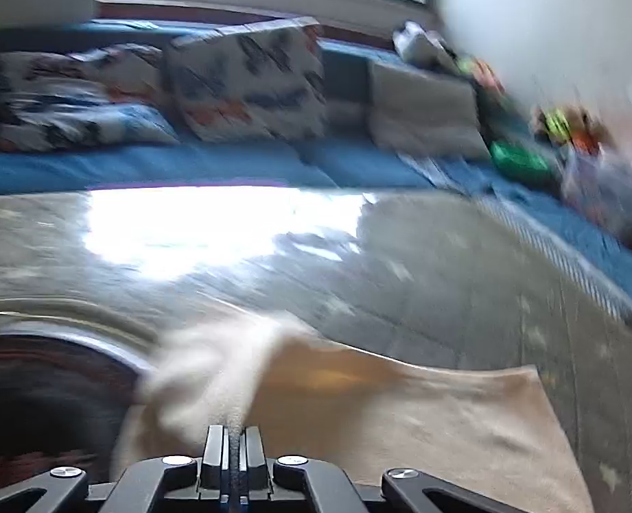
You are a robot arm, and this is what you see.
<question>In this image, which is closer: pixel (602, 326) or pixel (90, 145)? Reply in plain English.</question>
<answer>Looks like pixel (602, 326).</answer>
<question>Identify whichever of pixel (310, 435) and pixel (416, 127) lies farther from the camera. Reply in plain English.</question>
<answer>Probably pixel (416, 127).</answer>
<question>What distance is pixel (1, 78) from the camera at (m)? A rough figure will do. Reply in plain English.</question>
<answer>1.5 m or so.</answer>
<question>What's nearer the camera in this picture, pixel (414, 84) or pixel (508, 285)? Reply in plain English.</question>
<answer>Pixel (508, 285) is closest.</answer>
